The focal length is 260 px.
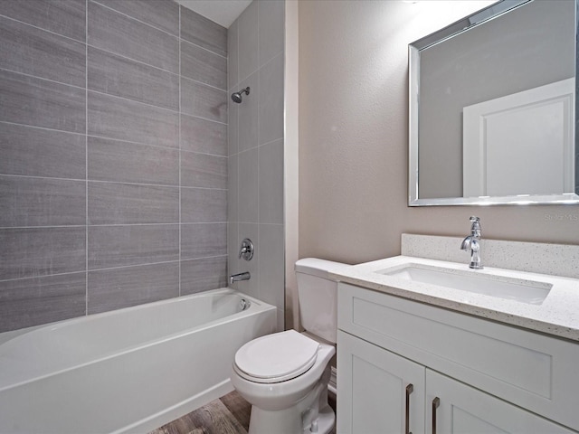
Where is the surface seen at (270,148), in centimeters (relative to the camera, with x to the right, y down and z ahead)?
(-14, -49, 190)

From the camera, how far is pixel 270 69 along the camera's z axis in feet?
6.26

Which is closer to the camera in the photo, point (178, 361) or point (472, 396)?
point (472, 396)

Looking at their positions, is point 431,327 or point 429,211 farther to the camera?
point 429,211

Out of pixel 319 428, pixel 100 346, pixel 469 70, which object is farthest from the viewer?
pixel 100 346

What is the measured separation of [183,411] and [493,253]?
1720mm

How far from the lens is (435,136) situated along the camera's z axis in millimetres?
1214

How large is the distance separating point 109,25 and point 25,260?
1594mm

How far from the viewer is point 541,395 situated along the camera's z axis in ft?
1.75

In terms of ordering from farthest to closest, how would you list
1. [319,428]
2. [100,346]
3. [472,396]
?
1. [100,346]
2. [319,428]
3. [472,396]

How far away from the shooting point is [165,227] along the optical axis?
6.59 feet

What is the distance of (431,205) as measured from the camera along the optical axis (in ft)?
3.96

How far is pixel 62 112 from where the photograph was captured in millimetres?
1609

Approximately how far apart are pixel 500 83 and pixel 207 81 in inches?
79.9

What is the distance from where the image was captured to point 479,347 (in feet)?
2.03

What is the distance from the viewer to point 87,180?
1.70m

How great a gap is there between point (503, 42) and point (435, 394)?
1259mm

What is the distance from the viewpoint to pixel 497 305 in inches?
24.0

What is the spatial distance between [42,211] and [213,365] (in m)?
1.37

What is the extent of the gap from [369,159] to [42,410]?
74.1 inches

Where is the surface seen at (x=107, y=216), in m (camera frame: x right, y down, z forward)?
(-1.23, 0.00, 1.77)

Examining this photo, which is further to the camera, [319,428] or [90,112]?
[90,112]

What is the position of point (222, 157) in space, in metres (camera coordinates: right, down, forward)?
(-0.60, -0.52, 2.32)
